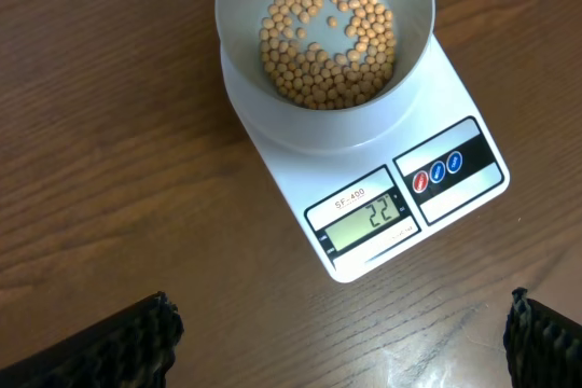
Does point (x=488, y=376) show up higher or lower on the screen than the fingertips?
lower

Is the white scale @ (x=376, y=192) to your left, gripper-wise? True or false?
false

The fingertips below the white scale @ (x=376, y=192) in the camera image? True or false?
true

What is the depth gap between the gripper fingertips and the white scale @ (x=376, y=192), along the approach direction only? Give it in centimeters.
15.5 cm

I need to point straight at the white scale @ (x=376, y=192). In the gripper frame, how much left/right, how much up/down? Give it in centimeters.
right by 2.4 cm; down by 3.7 cm

